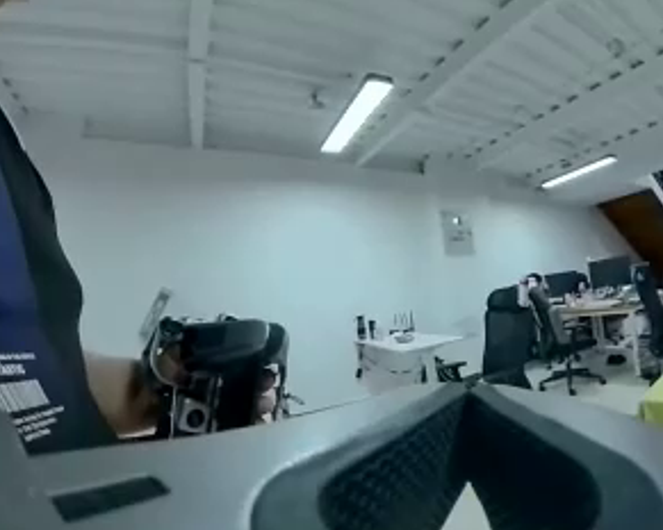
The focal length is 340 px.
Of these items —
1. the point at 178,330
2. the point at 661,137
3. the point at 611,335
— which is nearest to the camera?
the point at 178,330

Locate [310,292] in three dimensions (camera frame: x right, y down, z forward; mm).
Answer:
(-212, 278, 3674)

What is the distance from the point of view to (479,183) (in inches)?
172.84

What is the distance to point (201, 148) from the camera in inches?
139.95

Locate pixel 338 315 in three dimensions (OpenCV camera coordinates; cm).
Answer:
(6.1, 52.3, 371.7)

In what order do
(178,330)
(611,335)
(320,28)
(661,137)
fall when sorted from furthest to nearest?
(611,335)
(661,137)
(320,28)
(178,330)

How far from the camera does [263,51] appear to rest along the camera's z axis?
234.5 centimetres

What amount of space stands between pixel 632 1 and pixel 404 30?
1.625m

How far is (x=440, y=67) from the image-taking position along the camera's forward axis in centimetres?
231.0

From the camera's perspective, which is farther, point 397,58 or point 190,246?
point 190,246

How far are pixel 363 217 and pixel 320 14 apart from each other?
7.457 ft

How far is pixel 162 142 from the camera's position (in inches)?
135.92

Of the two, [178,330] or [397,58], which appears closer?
[178,330]

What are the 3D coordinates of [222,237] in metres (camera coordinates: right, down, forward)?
(-1.069, -0.250, 3.520)

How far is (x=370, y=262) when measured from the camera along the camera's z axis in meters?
3.859

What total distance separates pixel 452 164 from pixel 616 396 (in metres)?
3.431

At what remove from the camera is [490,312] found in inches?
94.61

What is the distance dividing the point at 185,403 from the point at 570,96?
12.064 feet

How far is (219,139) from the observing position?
359.8cm

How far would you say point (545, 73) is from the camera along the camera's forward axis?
2238 millimetres

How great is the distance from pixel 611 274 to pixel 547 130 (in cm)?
201.8

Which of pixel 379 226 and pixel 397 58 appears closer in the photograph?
pixel 397 58

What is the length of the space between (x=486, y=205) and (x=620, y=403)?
3087mm
